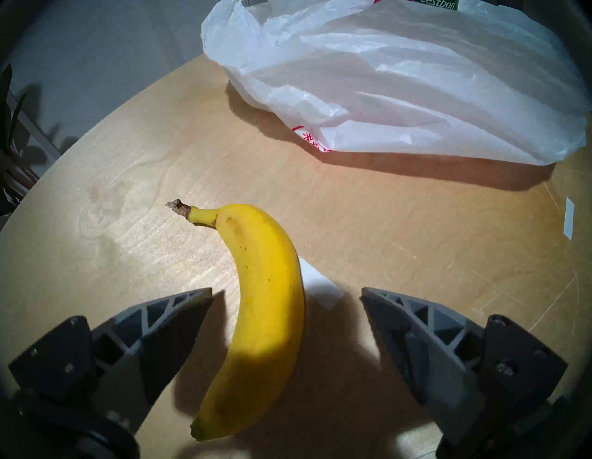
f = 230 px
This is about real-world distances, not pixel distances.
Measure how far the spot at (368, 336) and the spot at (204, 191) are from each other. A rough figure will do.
approximately 6 inches
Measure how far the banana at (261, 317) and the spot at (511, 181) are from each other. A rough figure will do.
approximately 8 inches
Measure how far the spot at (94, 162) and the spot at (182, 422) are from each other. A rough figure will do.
approximately 11 inches
